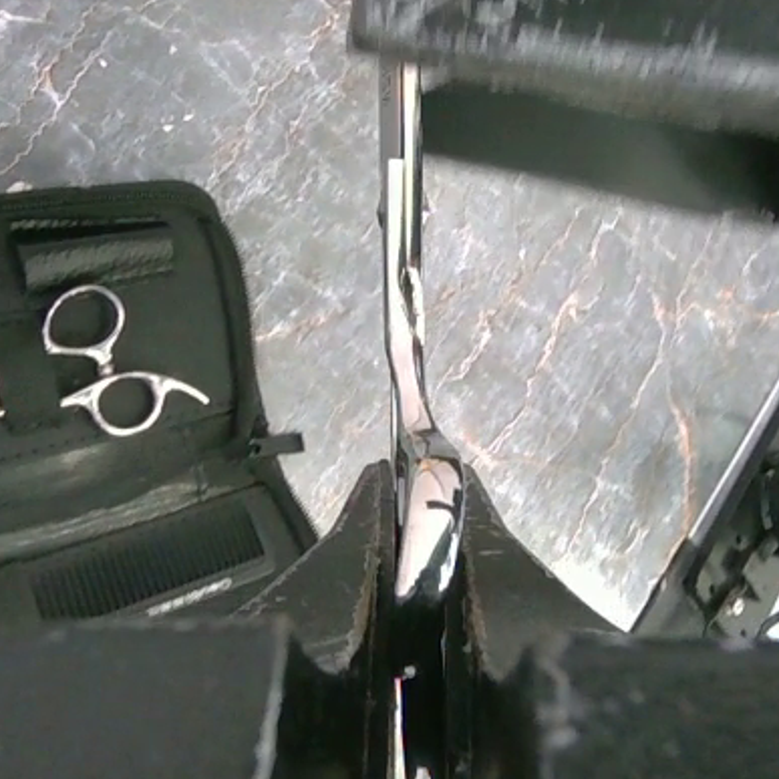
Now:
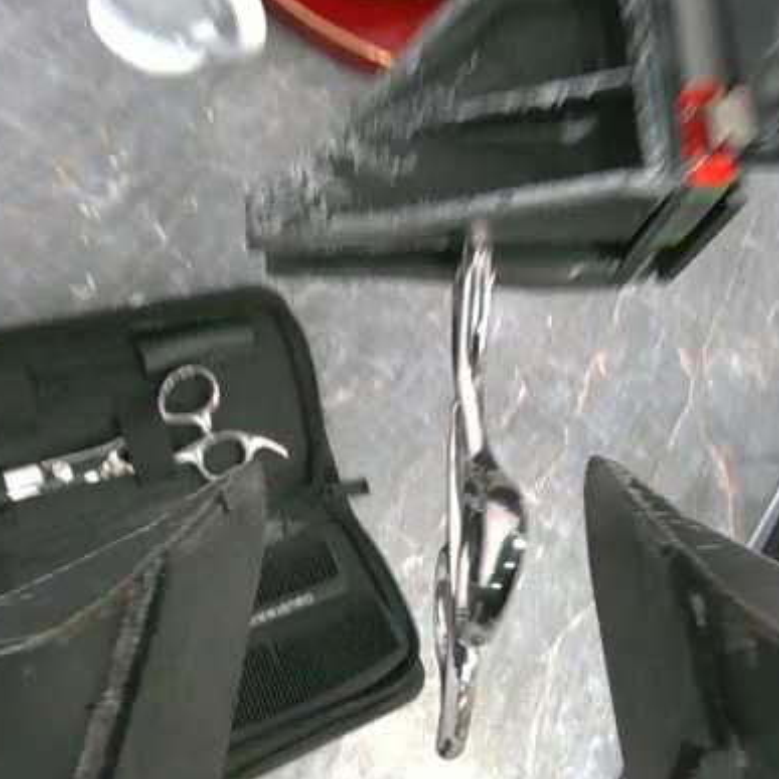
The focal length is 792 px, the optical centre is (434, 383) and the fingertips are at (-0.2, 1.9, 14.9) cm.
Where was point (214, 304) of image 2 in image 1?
[122, 203]
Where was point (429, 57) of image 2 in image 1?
out of view
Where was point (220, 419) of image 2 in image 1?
[123, 353]
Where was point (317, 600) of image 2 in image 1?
[236, 585]
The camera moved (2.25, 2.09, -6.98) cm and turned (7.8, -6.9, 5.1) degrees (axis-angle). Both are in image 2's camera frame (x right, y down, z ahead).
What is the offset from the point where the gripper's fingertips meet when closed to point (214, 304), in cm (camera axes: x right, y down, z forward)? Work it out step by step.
Same point in image 1: (122, 203)
Lens distortion: small
Corrected for the turn = (122, 203) rotated by (-7.8, 6.9, -5.1) degrees = (223, 341)
Parallax in y = 341 − 304 = 37 px
Pixels from centre = 341 − 383 = -42 px
Depth = (focal length × move down − pixels from centre × move ahead) ÷ parallax = (792 × 2.09 − (-42) × (-6.98)) ÷ 37 = (1655.28 − 293.16) ÷ 37 = 1362.12 ÷ 37 = 36.8 cm
Right of the camera = (x − centre x) × depth ÷ focal length = (214 − 434) × 36.8 ÷ 792 = -10.2 cm
Down from the camera = (y − centre y) × depth ÷ focal length = (304 − 383) × 36.8 ÷ 792 = -3.7 cm
From the fingertips = (right, down, depth) − fingertips = (-10.2, -3.7, 36.8) − (-0.2, 1.9, 14.9) = (-10.0, -5.6, 21.9) cm
Between the fingers? no
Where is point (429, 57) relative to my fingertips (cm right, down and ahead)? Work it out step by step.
Same point in image 1: out of view, so can't triangulate
Depth by eye ≈ 16.3 cm
Right of the camera = (x − centre x) × depth ÷ focal length = (429 − 434) × 16.3 ÷ 792 = -0.1 cm
Down from the camera = (y − centre y) × depth ÷ focal length = (57 − 383) × 16.3 ÷ 792 = -6.7 cm
From the fingertips = (right, down, depth) − fingertips = (-0.1, -6.7, 16.3) − (-0.2, 1.9, 14.9) = (0.1, -8.6, 1.4) cm
Between the fingers? no
